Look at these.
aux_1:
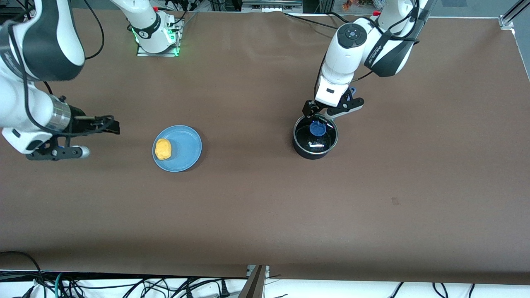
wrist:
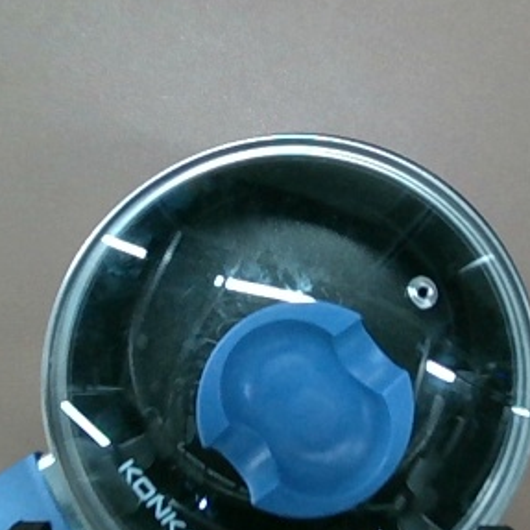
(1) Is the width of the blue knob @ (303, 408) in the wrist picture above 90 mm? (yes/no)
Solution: No
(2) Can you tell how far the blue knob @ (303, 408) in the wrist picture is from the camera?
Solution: 203 mm
